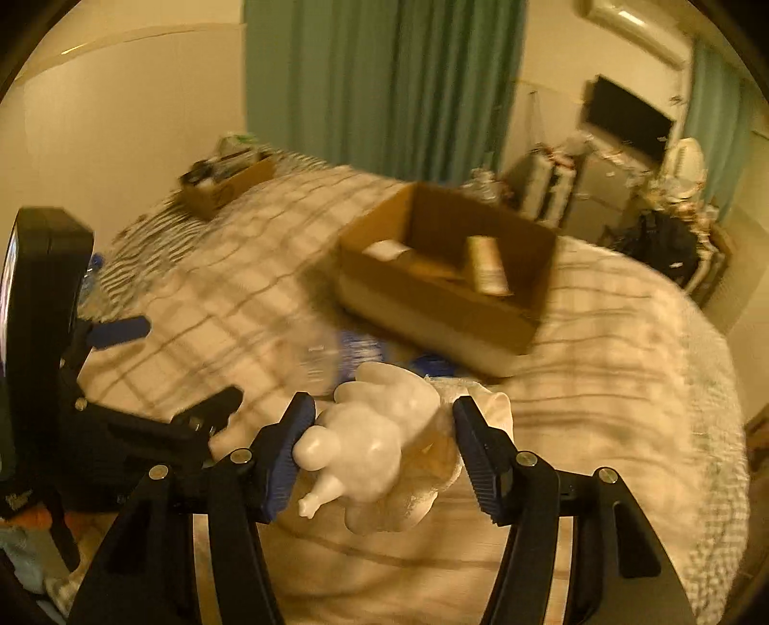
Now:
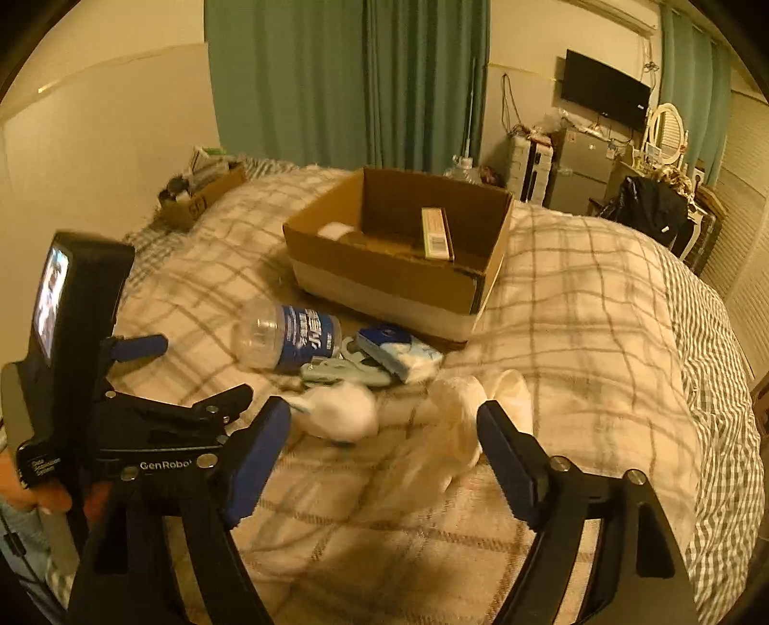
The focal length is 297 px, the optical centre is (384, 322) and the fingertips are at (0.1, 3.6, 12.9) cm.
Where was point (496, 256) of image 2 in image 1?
[541, 294]
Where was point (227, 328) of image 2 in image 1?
[269, 346]
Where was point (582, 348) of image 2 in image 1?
[613, 394]
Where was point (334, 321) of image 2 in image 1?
[384, 349]
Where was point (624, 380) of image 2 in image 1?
[647, 426]
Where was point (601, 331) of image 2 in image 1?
[629, 378]
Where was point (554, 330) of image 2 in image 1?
[589, 373]
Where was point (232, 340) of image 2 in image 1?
[275, 360]
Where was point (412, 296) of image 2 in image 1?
[465, 330]
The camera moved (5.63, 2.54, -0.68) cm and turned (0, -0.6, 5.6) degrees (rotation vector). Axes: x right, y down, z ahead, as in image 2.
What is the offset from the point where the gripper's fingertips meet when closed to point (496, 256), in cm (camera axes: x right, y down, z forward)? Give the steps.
Match in image 1: (541, 294)
Lens distortion: too large to triangulate
Depth ≈ 28.0 cm
Right of the camera ≈ 11.4 cm
Down from the camera ≈ -6.6 cm
Offset = (right, down, depth) - fingertips = (11.4, -6.6, 28.0) - (0.1, 3.6, 12.9) = (11.3, -10.2, 15.1) cm
If I closed now, would that point be between the fingertips? no
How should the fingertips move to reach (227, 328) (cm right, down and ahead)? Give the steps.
Match in image 1: (269, 346)
Lens distortion: too large to triangulate
Depth ≈ 26.6 cm
Right of the camera ≈ -15.6 cm
Down from the camera ≈ 0.6 cm
Offset = (right, down, depth) - fingertips = (-15.6, 0.6, 26.6) - (0.1, 3.6, 12.9) = (-15.7, -3.0, 13.7) cm
If I closed now, would that point be between the fingertips? no
